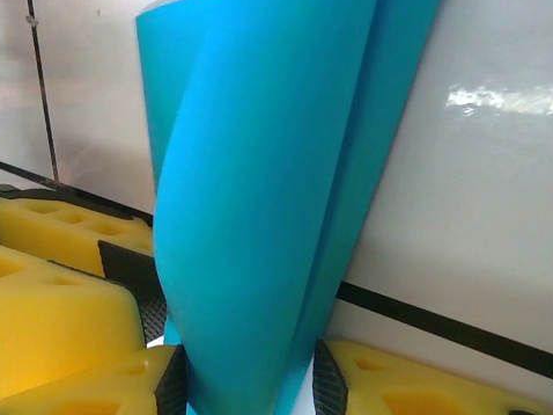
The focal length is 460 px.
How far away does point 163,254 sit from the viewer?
0.254 feet

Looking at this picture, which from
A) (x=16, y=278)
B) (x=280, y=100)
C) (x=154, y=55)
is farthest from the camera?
(x=154, y=55)

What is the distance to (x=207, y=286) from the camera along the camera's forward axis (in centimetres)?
7.5

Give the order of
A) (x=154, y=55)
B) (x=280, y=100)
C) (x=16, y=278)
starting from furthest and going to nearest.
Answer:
(x=154, y=55)
(x=16, y=278)
(x=280, y=100)

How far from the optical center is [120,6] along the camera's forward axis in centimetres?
11.4

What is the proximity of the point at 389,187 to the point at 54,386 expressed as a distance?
0.063 metres

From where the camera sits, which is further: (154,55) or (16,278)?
(154,55)

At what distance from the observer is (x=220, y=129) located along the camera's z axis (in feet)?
0.208

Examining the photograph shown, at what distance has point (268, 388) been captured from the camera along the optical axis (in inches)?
3.50

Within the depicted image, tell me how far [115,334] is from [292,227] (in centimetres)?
4.2

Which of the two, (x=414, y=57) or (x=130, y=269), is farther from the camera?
(x=130, y=269)

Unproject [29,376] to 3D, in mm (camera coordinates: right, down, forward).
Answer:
(-43, 29, 77)

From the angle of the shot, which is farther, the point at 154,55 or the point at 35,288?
the point at 154,55

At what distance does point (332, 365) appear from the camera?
0.080 meters

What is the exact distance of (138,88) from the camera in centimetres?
11.8

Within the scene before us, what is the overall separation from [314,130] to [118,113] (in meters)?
0.083

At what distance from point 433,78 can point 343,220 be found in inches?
1.00

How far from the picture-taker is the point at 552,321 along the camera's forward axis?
0.067 metres

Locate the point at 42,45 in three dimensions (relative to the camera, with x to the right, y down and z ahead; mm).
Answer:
(-80, -55, 149)

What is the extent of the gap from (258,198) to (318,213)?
10 millimetres

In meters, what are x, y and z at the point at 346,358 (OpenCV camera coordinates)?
(0.012, 0.026, 0.081)

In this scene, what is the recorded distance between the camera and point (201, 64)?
64mm

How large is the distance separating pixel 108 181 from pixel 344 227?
0.297 ft
